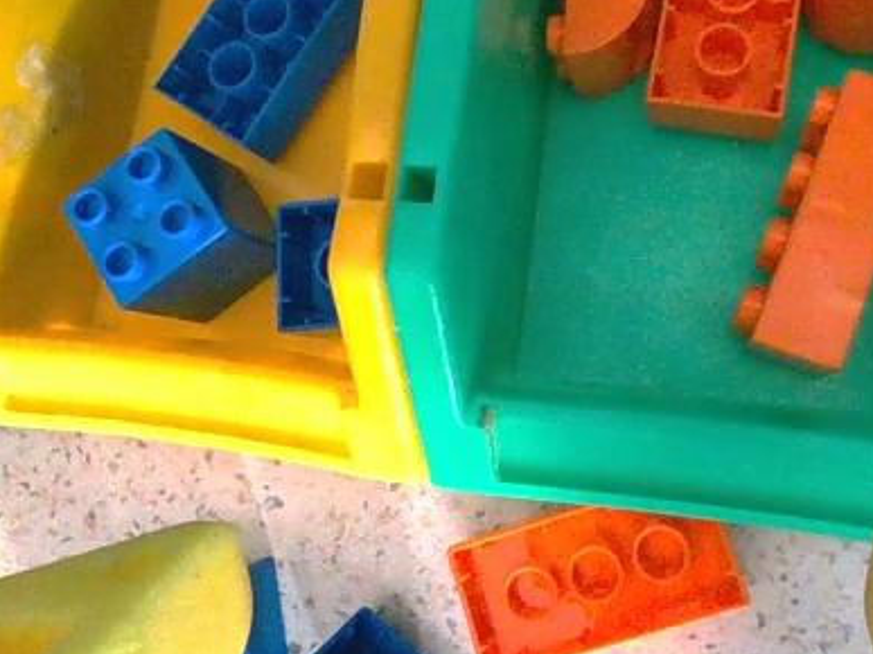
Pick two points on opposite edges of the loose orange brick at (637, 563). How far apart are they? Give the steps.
Actual size ≈ 6.4 cm
Opposite edges: (468, 613), (730, 536)
Size in pixels = √((730 - 468)² + (613 - 536)²) = 273 px
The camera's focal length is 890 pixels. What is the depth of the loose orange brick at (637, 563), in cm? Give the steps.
Distance = focal length · actual size / size in pixels = 890 · 6.4 / 273 = 20.9 cm
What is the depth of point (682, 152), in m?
0.23
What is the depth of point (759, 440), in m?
0.17
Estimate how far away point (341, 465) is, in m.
0.20
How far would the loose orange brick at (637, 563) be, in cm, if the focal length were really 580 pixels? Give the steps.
Distance = focal length · actual size / size in pixels = 580 · 6.4 / 273 = 13.6 cm
